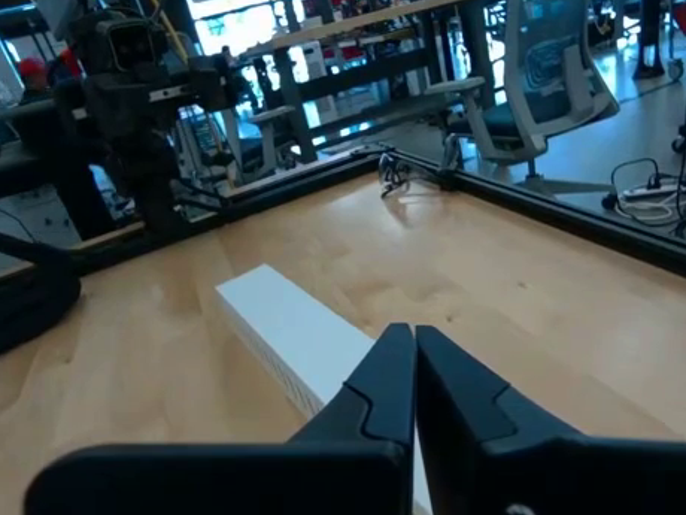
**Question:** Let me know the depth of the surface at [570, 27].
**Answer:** The scene depth at the surface at [570, 27] is 172.7 cm.

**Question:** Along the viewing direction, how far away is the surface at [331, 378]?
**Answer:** The surface at [331, 378] lies at roughly 28.7 cm from the camera.

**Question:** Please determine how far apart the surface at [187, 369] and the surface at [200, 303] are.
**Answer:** The segment joining the surface at [187, 369] and the surface at [200, 303] has a length of 11.8 cm.

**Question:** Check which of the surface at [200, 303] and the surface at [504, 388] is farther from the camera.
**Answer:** From the camera's viewpoint, the farther of the surface at [200, 303] and the surface at [504, 388] is the surface at [200, 303].

